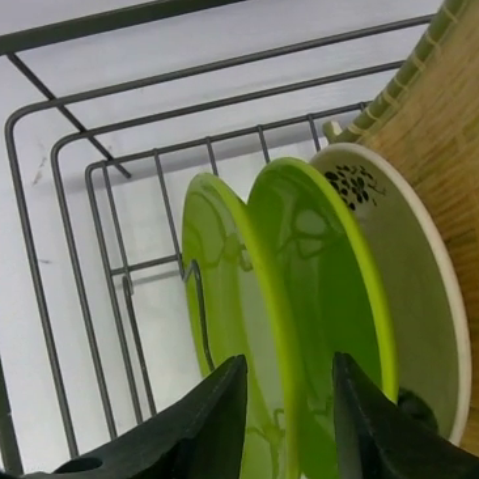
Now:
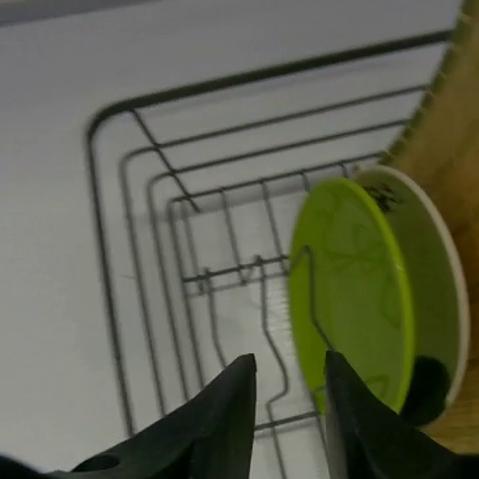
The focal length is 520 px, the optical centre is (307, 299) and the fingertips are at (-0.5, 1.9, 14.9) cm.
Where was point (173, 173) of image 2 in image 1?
[87, 133]
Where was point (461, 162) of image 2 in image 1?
[470, 148]
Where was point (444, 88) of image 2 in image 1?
[452, 36]
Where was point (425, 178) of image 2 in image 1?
[417, 156]
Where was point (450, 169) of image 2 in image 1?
[454, 153]
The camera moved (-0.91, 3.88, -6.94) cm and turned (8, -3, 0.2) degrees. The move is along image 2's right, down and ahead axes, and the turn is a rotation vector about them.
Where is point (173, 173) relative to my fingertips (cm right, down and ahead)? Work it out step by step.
In image 1: (87, 133)
Lens distortion: small
Without the rotation = (87, 133) rotated by (-8, 3, -0.2) degrees = (125, 213)
Disparity in x = 125 − 173 = -48 px
Pixels from centre = 125 − 307 = -182 px
Depth = (focal length × move right − pixels from centre × move ahead) / disparity = (520 × (-0.91) − (-182) × (-6.94)) / (-48) = (-473.2 − 1263.08) / (-48) = -1736.28 / (-48) = 36.2 cm
Right of the camera = (x − centre x) × depth / focal length = (173 − 307) × 36.2 / 520 = -9.3 cm
Down from the camera = (y − centre y) × depth / focal length = (173 − 299) × 36.2 / 520 = -8.8 cm
From the fingertips = (right, down, depth) − fingertips = (-9.3, -8.8, 36.2) − (-0.5, 1.9, 14.9) = (-8.8, -10.7, 21.3) cm
If I closed now, would that point be between the fingertips? no
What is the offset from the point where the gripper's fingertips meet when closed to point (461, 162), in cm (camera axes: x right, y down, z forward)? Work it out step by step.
In image 1: (470, 148)
Lens distortion: small
Without the rotation = (470, 148) rotated by (-8, 3, -0.2) degrees = (495, 222)
Disparity in y = 222 − 162 = 60 px
Pixels from centre = 222 − 299 = -77 px
Depth = (focal length × move down − pixels from centre × move ahead) / disparity = (520 × 3.88 − (-77) × (-6.94)) / 60 = (2017.6 − 534.38) / 60 = 1483.22 / 60 = 24.7 cm
Right of the camera = (x − centre x) × depth / focal length = (461 − 307) × 24.7 / 520 = 7.3 cm
Down from the camera = (y − centre y) × depth / focal length = (162 − 299) × 24.7 / 520 = -6.5 cm
From the fingertips = (right, down, depth) − fingertips = (7.3, -6.5, 24.7) − (-0.5, 1.9, 14.9) = (7.8, -8.4, 9.8) cm
If I closed now, would that point be between the fingertips? no
